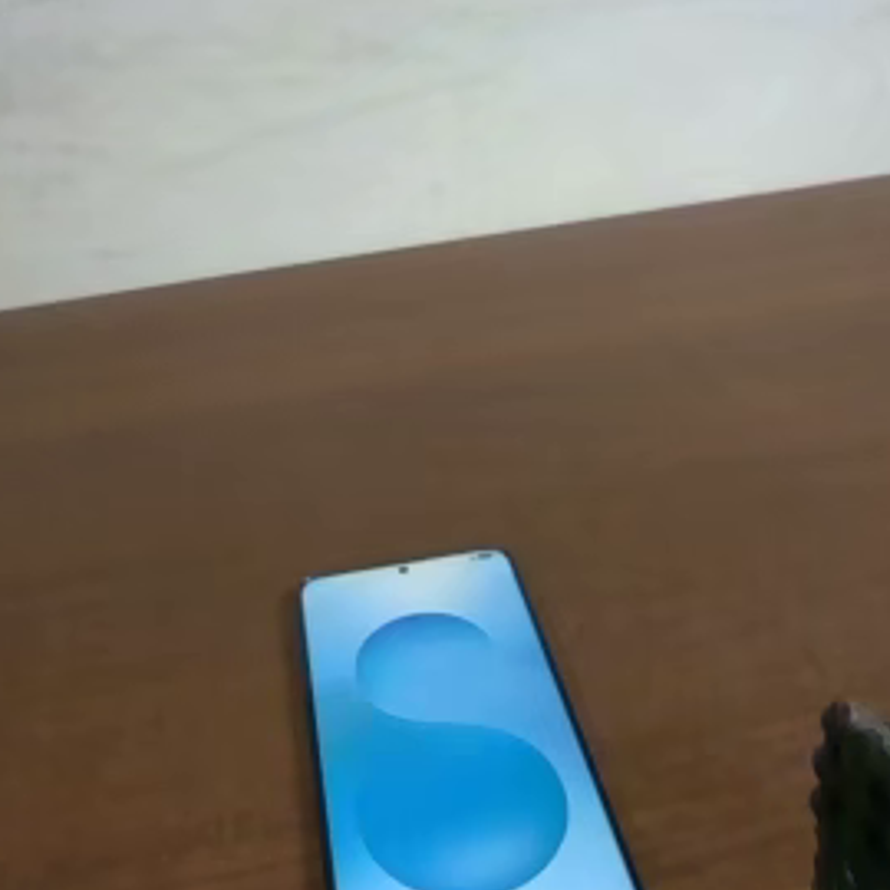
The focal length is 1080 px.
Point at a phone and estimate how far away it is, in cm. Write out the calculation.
Position in the image: (486, 881)
Opposite edges: (322, 800), (590, 766)
Apparent size = √((590 - 322)² + (800 - 766)²) = 270 px
Actual size ≈ 7.4 cm
Depth = focal length · actual size / apparent size = 1080 · 7.4 / 270 = 29.6 cm
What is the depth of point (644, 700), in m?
0.322
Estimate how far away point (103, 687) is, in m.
0.355
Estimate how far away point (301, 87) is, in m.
0.588
